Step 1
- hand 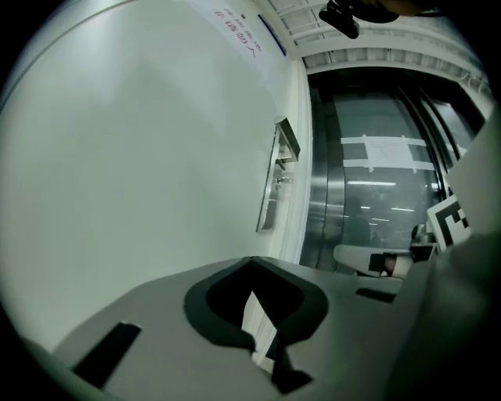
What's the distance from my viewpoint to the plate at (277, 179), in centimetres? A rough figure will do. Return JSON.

{"estimate_cm": 30}

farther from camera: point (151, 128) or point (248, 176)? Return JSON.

{"estimate": "point (248, 176)"}

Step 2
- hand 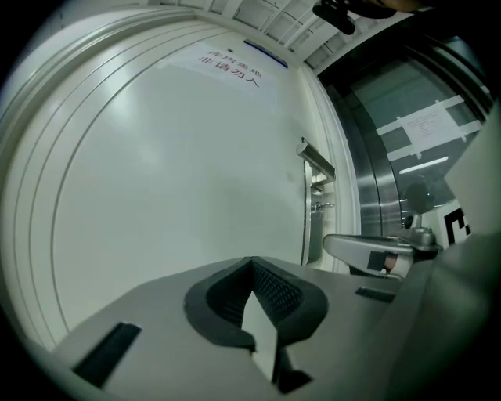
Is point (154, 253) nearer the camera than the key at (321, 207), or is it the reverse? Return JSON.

{"estimate": "point (154, 253)"}

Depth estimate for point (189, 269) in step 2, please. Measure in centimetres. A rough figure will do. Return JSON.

{"estimate_cm": 12}

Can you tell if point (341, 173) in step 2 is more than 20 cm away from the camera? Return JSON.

{"estimate": true}

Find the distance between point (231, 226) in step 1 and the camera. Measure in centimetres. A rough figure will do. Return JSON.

{"estimate_cm": 20}

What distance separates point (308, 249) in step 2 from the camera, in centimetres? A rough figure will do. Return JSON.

{"estimate_cm": 23}

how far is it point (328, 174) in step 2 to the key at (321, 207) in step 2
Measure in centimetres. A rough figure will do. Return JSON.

{"estimate_cm": 8}

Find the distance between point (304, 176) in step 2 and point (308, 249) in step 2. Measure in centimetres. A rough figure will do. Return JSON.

{"estimate_cm": 17}

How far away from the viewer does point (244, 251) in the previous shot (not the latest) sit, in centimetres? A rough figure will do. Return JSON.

{"estimate_cm": 23}

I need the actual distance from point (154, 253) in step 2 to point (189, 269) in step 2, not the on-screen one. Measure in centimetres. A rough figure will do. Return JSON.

{"estimate_cm": 5}

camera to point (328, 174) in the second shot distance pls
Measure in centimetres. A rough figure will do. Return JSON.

{"estimate_cm": 22}

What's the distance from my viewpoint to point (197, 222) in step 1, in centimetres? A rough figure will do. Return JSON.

{"estimate_cm": 15}

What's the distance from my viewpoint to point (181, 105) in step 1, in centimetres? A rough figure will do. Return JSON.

{"estimate_cm": 12}

